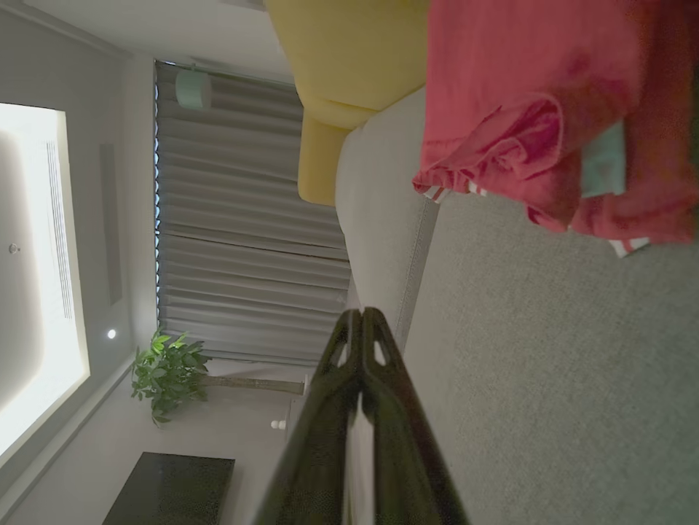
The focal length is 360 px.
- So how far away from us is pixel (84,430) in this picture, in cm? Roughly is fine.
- Roughly 285 cm
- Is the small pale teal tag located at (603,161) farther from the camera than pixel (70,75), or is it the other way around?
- Pixel (70,75)
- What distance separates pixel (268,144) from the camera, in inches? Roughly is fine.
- Roughly 138 in
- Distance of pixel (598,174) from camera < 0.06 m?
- Nope
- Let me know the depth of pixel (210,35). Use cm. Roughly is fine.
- Roughly 211 cm
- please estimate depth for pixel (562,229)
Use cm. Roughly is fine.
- Roughly 13 cm
